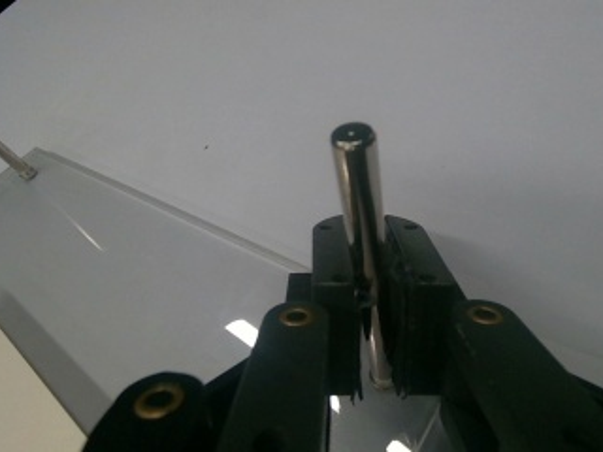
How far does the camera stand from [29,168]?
9.20 inches

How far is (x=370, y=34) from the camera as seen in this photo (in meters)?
0.184

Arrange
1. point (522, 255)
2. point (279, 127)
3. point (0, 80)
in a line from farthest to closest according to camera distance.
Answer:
point (0, 80), point (279, 127), point (522, 255)

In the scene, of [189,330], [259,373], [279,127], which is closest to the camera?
[259,373]

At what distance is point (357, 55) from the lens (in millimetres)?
179

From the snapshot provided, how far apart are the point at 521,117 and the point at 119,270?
0.155 metres

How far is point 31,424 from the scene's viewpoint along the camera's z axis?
139 millimetres

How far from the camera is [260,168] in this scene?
0.164 meters

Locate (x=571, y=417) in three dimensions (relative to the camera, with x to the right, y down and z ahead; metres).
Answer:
(0.032, 0.023, 0.046)

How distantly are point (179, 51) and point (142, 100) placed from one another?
0.041 meters

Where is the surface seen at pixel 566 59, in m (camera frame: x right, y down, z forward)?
(0.091, -0.057, 0.133)

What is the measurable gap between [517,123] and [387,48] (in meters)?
0.072

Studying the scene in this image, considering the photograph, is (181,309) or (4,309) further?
(4,309)

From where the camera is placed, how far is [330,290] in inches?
2.87

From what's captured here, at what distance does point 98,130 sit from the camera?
0.765 ft

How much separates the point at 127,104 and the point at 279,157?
0.404 ft

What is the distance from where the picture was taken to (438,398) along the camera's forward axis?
0.077 metres

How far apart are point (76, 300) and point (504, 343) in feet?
0.518

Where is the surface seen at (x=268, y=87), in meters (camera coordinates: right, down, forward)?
(-0.015, -0.065, 0.192)

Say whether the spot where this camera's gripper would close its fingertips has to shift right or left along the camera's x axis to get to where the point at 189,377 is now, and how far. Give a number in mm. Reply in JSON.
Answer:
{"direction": "left", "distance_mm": 32}

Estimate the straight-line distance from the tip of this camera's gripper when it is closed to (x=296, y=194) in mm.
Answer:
45

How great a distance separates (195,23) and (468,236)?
228 mm

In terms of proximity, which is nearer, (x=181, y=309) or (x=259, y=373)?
(x=259, y=373)

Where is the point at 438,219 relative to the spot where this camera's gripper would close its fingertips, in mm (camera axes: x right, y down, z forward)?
(25, -8, 9)

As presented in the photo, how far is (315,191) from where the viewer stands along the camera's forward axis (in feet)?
0.479

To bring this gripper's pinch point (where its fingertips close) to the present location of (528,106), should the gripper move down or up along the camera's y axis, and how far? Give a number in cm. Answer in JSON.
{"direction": "up", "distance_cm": 4.6}

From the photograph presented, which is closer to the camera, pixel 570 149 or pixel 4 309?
pixel 570 149
